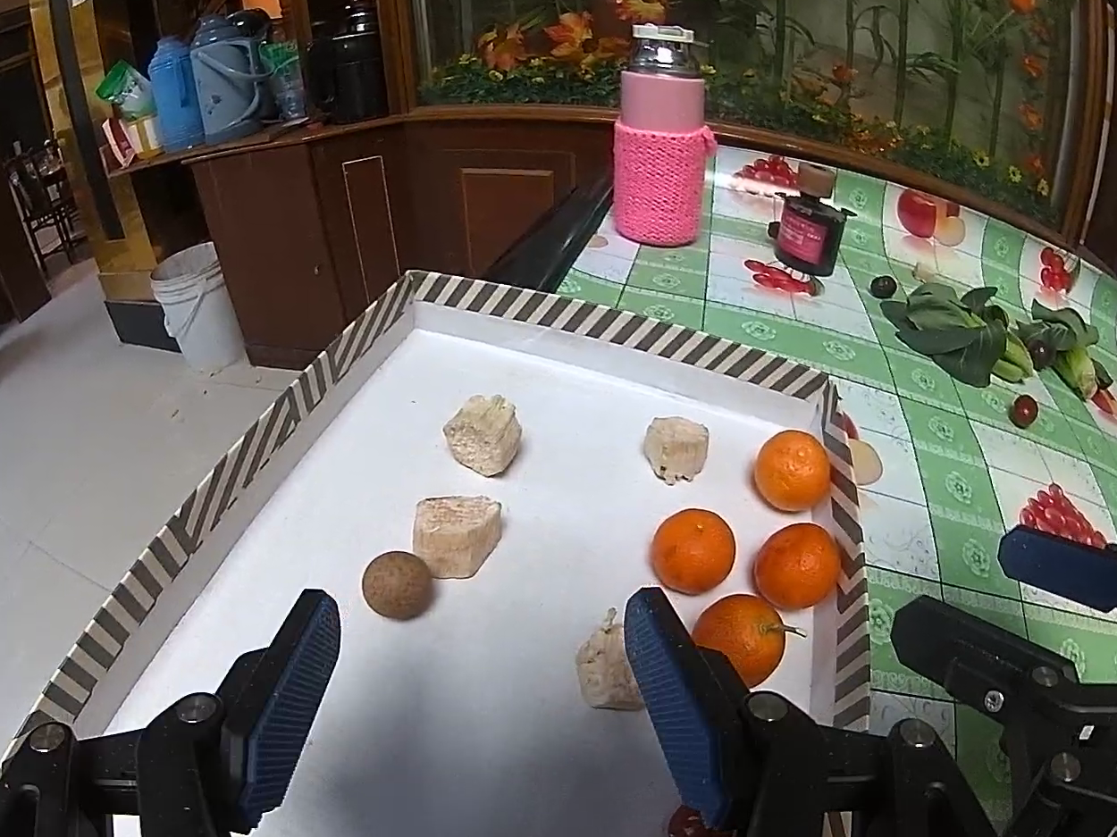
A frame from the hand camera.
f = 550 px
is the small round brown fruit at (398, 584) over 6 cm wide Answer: no
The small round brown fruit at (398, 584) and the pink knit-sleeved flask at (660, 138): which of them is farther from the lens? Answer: pink knit-sleeved flask
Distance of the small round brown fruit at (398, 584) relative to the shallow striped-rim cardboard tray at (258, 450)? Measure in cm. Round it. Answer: 8
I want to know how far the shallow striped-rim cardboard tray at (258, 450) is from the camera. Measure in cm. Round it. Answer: 19
